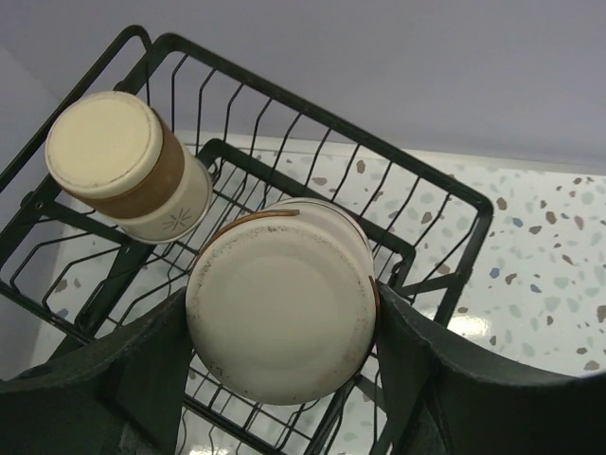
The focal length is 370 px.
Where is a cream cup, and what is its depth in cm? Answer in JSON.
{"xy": [279, 314], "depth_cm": 11.3}
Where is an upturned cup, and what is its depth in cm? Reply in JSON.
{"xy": [128, 165], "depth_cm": 19.7}
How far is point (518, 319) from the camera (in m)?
0.47
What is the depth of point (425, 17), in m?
0.32
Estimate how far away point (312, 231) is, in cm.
11.0
